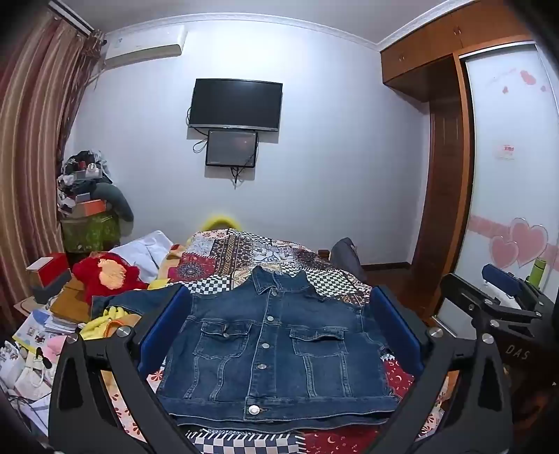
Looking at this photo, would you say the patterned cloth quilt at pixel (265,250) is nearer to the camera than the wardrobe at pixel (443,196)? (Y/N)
Y
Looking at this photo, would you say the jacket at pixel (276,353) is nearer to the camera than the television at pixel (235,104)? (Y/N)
Y
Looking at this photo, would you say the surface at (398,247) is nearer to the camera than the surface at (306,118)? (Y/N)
N
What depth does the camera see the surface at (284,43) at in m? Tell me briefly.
1.47 m.
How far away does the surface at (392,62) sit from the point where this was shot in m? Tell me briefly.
The depth is 1.48 m.
